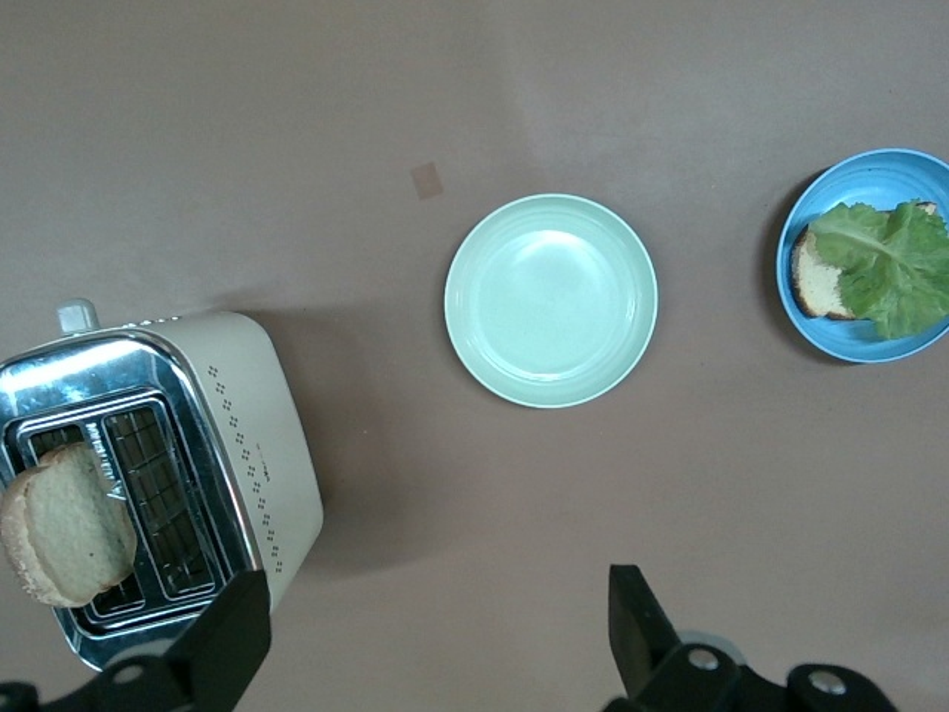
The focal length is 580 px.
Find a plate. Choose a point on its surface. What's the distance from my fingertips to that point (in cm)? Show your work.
Where the fingertips would meet: at (443, 579), depth ≈ 16.4 cm
Plate: at (552, 292), depth ≈ 55.0 cm
Ahead = object depth − fingertip depth = 55.0 − 16.4 = 38.6 cm
Right of the fingertips ≈ 8.0 cm
Down from the fingertips ≈ -12.8 cm
Total distance = √(ahead² + right² + down²) = √(38.6² + 8.0² + (-12.8)²) = 41.4 cm
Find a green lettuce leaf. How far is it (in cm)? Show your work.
Pixel: (891, 255)
Opposite edges: (878, 212), (881, 336)
Size in pixels = √((881 − 878)² + (336 − 212)²) = 124 px
Actual size ≈ 11.6 cm
Distance from the camera = focal length × actual size / size in pixels = 580 × 11.6 / 124 = 54.3 cm
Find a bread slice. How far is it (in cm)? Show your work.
Pixel: (67, 534)
Opposite edges: (29, 468), (100, 590)
Size in pixels = √((100 − 29)² + (590 − 468)²) = 141 px
Actual size ≈ 9.6 cm
Distance from the camera = focal length × actual size / size in pixels = 580 × 9.6 / 141 = 39.5 cm
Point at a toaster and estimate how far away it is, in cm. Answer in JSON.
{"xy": [183, 407], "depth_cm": 38.5}
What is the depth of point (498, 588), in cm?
60.4
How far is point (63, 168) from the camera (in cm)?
53.2
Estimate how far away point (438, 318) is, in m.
0.559
